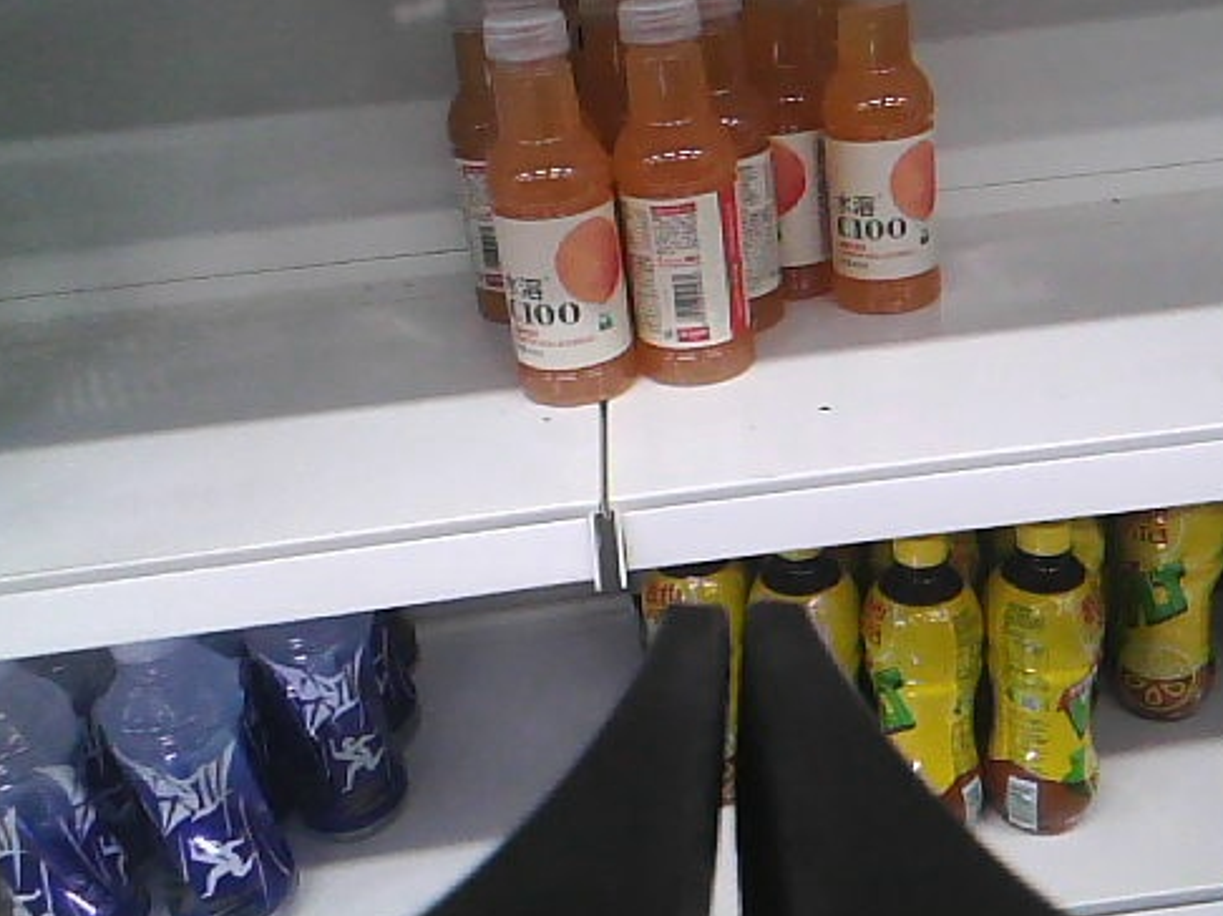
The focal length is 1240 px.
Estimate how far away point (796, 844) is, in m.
0.08
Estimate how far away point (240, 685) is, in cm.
70.0
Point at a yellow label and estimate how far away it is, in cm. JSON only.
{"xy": [924, 650], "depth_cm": 69.0}
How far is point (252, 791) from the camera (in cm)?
71.3
